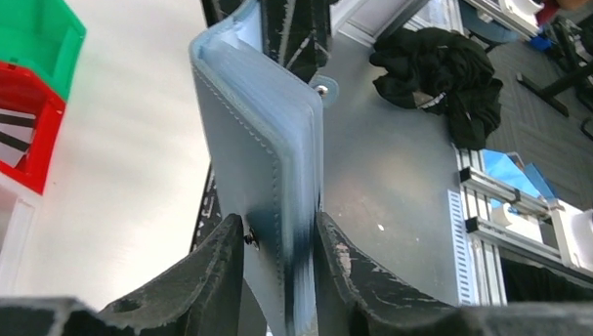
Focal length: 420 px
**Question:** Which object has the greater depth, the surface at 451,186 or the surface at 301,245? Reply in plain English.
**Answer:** For the surface at 451,186 versus the surface at 301,245, the deeper object is the surface at 451,186.

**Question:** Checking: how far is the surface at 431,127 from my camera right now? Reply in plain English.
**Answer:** The surface at 431,127 is at a depth of 90.7 cm.

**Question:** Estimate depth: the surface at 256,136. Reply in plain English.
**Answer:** Relative to the camera, the surface at 256,136 sits at a depth of 12.1 cm.

